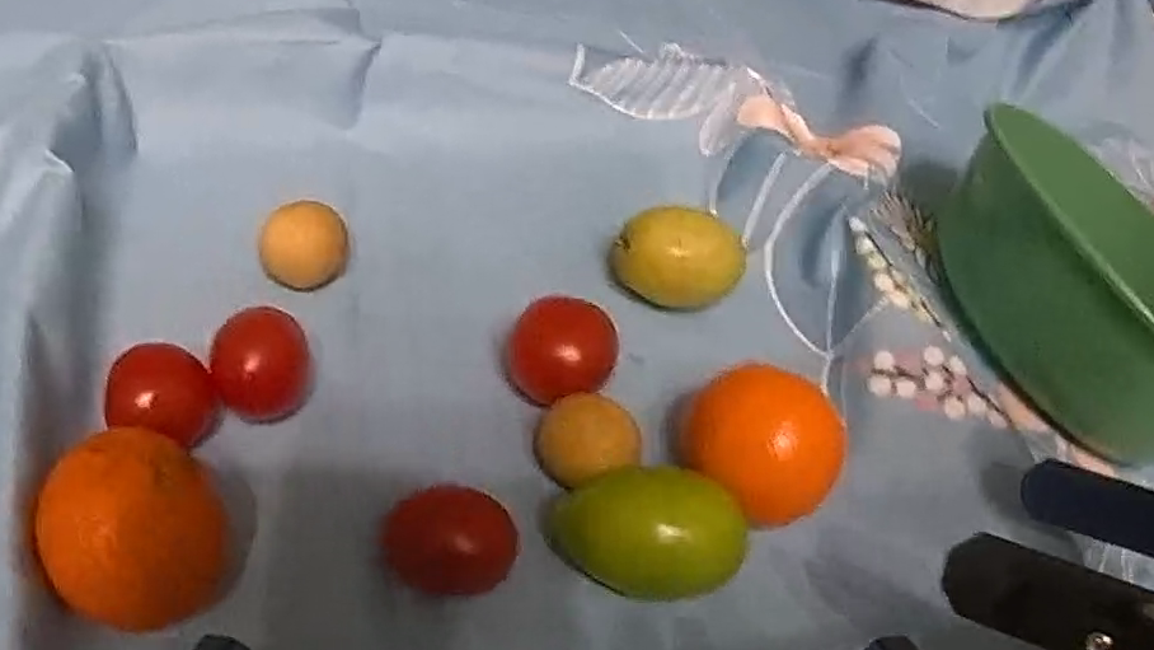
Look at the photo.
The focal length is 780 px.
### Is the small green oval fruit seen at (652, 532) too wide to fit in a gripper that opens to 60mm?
no

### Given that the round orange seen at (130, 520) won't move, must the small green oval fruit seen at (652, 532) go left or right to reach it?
left

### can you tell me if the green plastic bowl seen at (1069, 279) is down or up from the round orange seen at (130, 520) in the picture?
up

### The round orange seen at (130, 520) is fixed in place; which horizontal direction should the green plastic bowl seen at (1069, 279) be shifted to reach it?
left

